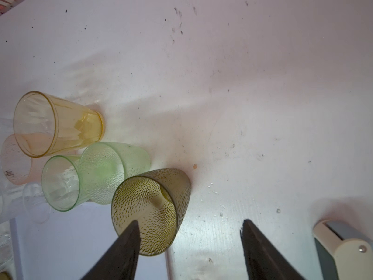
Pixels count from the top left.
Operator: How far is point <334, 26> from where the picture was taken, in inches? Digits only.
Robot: 7
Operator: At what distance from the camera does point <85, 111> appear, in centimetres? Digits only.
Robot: 25
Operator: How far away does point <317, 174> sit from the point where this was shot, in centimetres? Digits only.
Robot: 20
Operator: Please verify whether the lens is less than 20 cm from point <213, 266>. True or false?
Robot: False.
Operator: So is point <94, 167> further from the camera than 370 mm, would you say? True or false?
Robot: False.
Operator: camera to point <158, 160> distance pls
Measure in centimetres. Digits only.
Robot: 26
